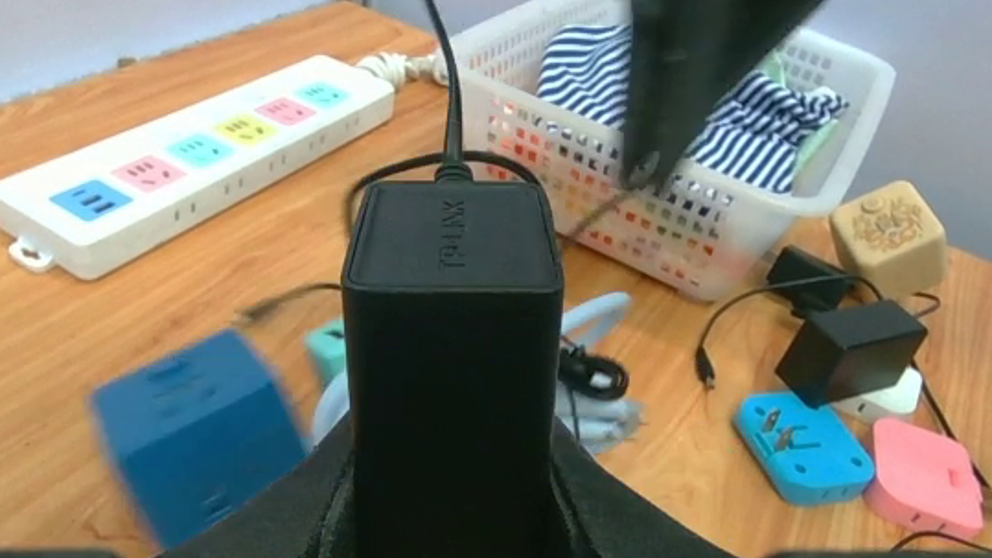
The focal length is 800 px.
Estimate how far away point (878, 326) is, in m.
0.43
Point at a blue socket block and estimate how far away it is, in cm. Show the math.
Pixel: (201, 435)
Opposite edges: (121, 474), (282, 394)
Size in the image = √((282 − 121)² + (474 − 394)²) = 180 px
Actual size ≈ 5.6 cm
Distance = focal length × actual size ÷ size in the image = 800 × 5.6 ÷ 180 = 24.9 cm
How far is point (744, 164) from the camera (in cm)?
60.1
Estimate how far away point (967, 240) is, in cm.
70.8
